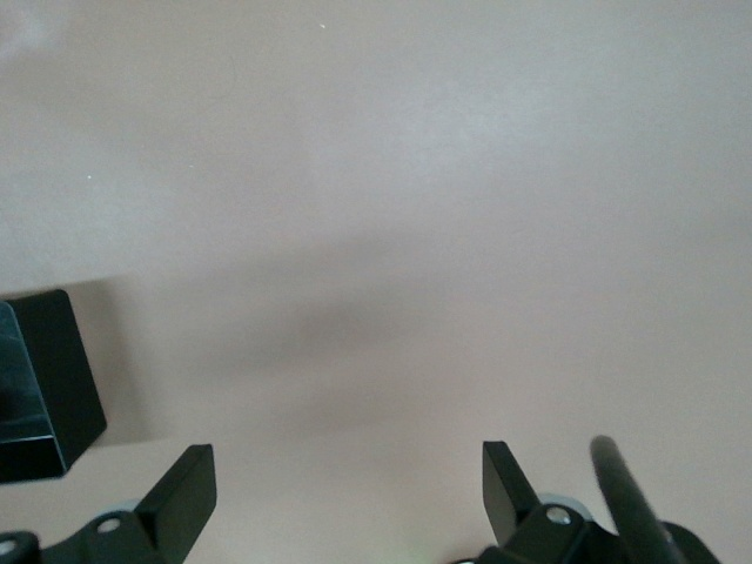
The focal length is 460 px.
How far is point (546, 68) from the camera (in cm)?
54.2
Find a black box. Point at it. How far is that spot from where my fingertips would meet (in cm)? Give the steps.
Where the fingertips would meet: at (349, 449), depth ≈ 16.4 cm
Black box: at (51, 408), depth ≈ 56.3 cm
Ahead = object depth − fingertip depth = 56.3 − 16.4 = 39.9 cm
Right of the fingertips ≈ -39.9 cm
Down from the fingertips ≈ 9.6 cm
Total distance = √(ahead² + right² + down²) = √(39.9² + (-39.9)² + 9.6²) = 57.2 cm
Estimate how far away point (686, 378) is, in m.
0.618
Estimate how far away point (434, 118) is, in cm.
56.2
